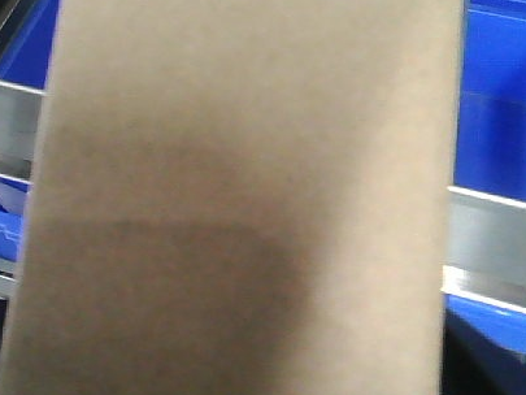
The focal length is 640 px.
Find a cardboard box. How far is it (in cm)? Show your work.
Position in the image: (242, 183)
Endpoints: (33, 170), (445, 197)
Apparent size = sqrt((445 - 33)^2 + (197 - 170)^2) = 413 px
Physical size ≈ 5.0 cm
Distance = focal length * physical size / apparent size = 640 * 5.0 / 413 = 7.7 cm
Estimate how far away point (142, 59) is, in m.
0.080
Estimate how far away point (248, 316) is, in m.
0.075
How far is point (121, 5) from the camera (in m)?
0.082
